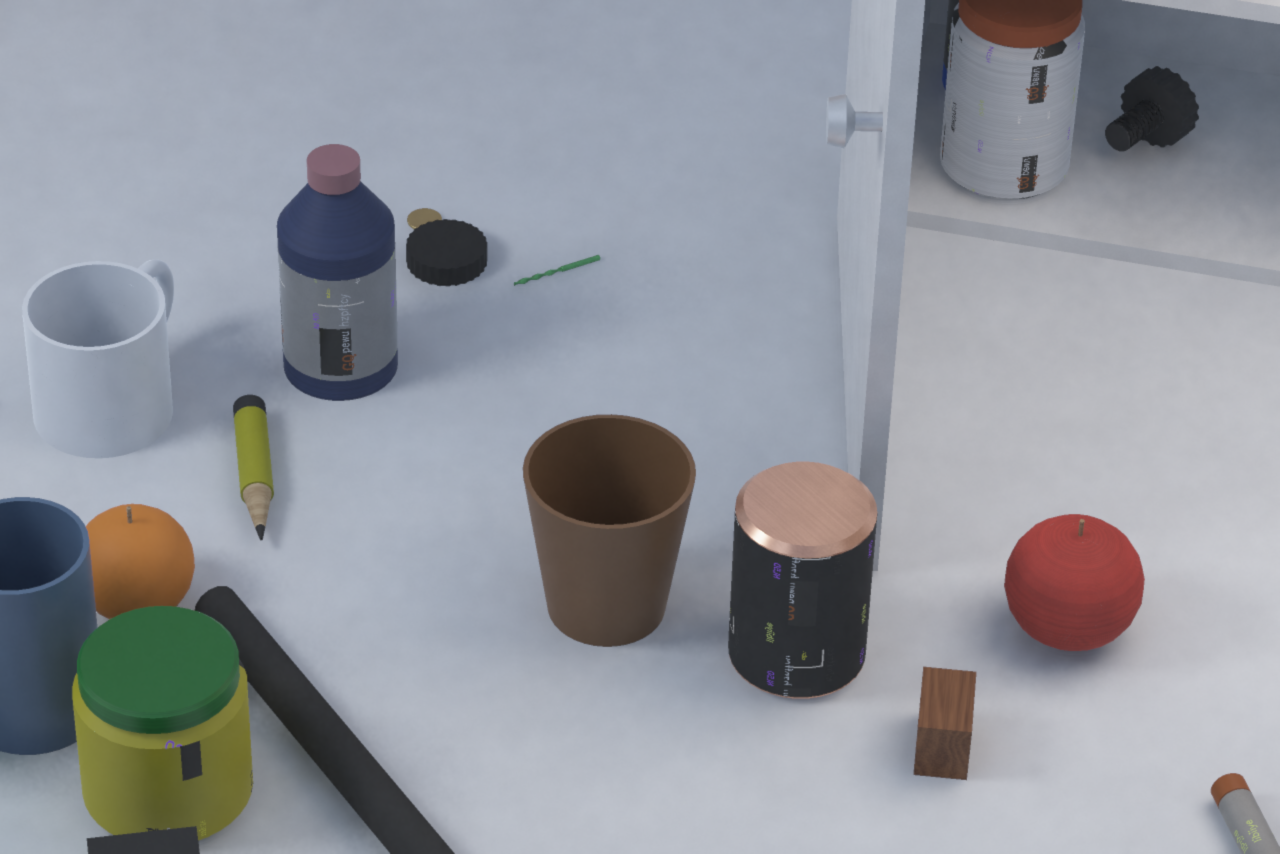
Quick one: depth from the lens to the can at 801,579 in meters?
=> 2.03 meters.
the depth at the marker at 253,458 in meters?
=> 2.20 meters.
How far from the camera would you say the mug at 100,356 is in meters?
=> 2.18 meters.
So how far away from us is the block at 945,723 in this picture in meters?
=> 2.03 meters.
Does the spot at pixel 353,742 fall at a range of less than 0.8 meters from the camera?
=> No.
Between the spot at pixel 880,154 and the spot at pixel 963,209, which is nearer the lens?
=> The spot at pixel 880,154.
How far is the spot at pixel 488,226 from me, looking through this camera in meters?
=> 2.40 meters.
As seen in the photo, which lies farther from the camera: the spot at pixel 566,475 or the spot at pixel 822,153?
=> The spot at pixel 822,153.
